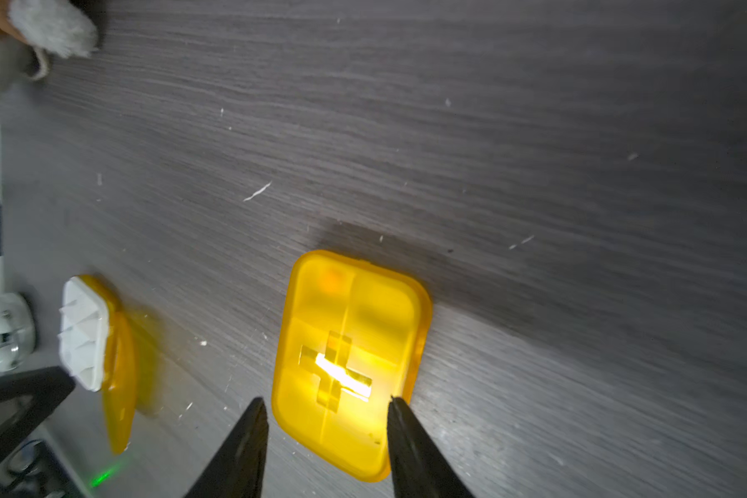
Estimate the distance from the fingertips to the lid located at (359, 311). Distance is 1.6 inches.
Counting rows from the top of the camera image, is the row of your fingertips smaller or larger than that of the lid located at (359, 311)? The row number is larger for the fingertips.
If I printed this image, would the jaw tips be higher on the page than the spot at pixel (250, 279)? No.
